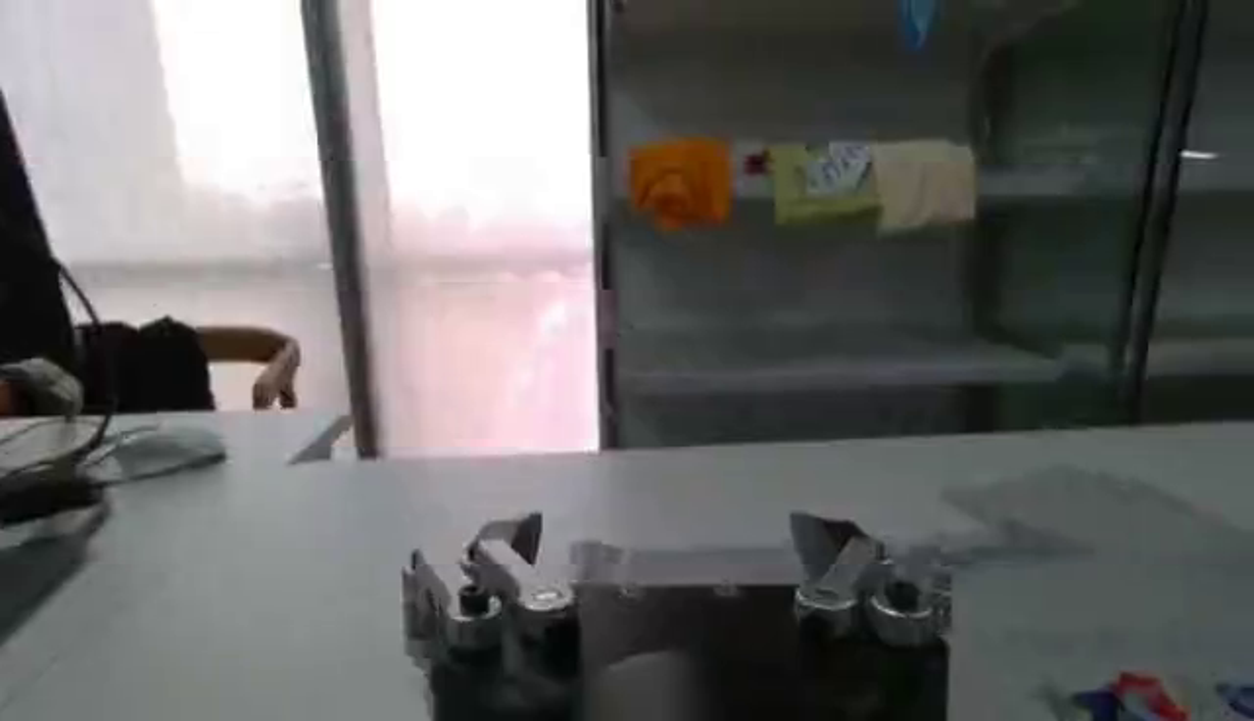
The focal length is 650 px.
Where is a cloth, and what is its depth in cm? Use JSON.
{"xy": [925, 169], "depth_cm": 116.5}
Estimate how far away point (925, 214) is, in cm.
117.3
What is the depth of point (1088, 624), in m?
0.41
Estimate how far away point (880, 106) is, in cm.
153.2
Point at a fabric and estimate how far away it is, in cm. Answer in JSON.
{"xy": [680, 169], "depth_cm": 112.3}
